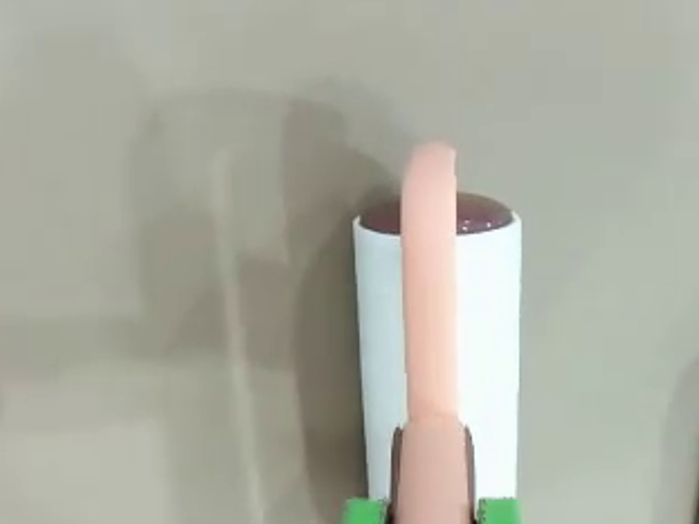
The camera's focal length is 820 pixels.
### depth of the white roll at [488, 342]
Give it in mm. Answer in JSON.
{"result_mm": 191}

### Which sits in front relative to the camera, the point at [360, 212] or the point at [634, 151]? Answer in JSON.
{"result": "point at [360, 212]"}

### At what distance from the camera does the point at [1, 88] appear? Give it in mm. Answer in JSON.
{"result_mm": 158}

### Need depth of the point at [30, 79] from the camera. Give it in mm. Answer in JSON.
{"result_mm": 162}

### How far does the camera sit from the point at [515, 32]? Give it in mm. Answer in JSON.
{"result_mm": 261}

### Give the depth of the point at [538, 25] relative to the camera. Give it in mm. Answer in JSON.
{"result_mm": 269}

### Now find how far the point at [1, 88] is from the white roll at [488, 342]. Give it in mm. Answer in JSON.
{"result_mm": 124}

